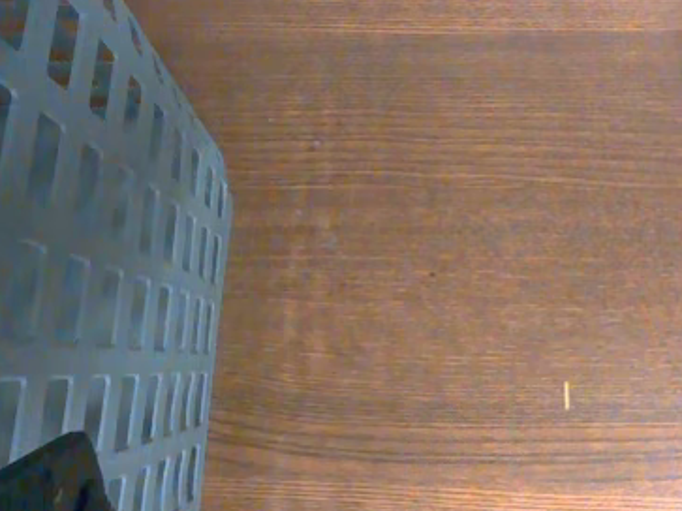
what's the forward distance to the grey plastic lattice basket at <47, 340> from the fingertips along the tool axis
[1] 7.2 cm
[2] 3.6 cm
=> 1
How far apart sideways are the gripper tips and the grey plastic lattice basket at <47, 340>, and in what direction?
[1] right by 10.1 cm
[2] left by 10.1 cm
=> 2
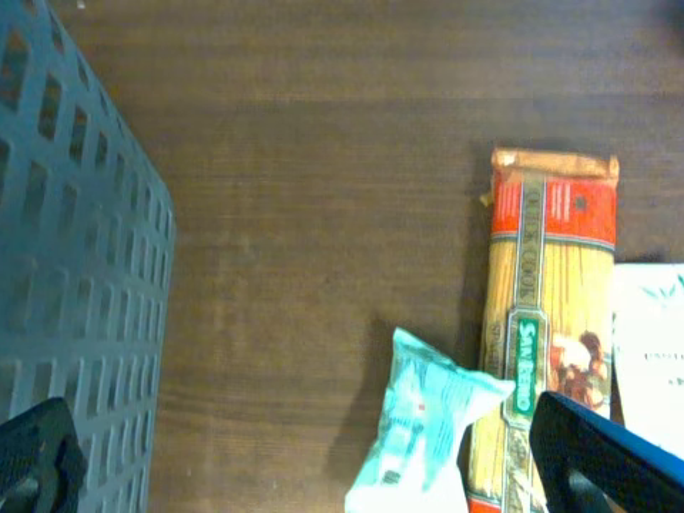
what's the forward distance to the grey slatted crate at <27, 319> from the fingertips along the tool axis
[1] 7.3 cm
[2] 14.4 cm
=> 1
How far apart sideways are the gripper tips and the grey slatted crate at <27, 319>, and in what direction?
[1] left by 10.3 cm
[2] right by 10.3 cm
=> 1
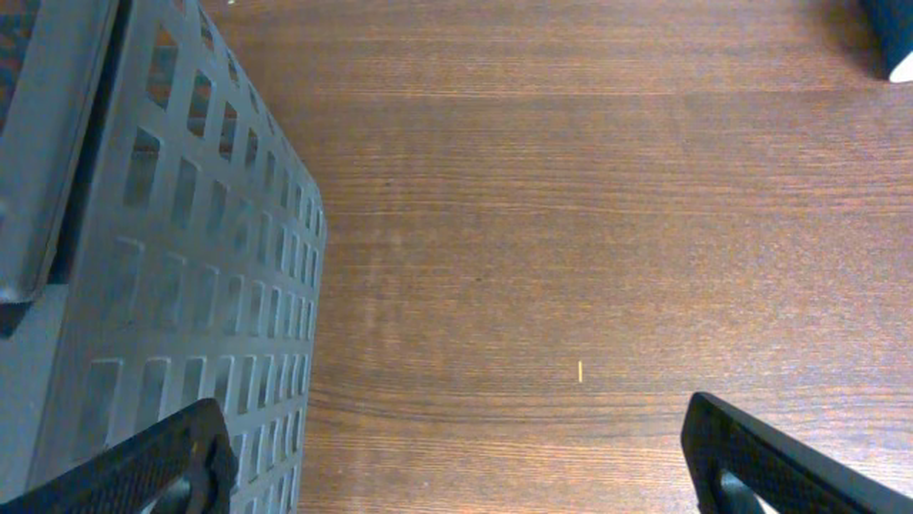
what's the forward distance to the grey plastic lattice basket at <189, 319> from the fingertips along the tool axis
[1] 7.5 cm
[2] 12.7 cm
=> 1
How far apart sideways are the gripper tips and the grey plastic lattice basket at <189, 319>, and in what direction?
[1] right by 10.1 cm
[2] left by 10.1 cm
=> 2
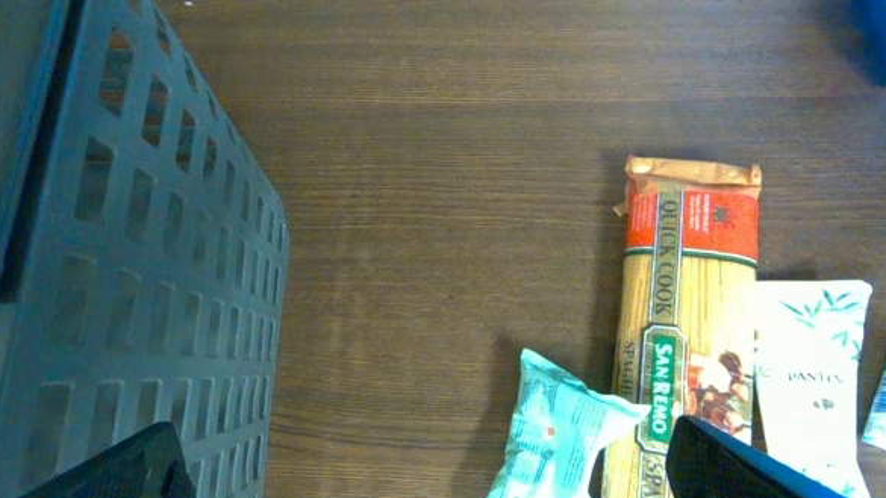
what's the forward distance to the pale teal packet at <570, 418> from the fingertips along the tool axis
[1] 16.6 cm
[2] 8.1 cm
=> 1
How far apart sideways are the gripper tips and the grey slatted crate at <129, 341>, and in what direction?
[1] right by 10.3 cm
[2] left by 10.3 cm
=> 2
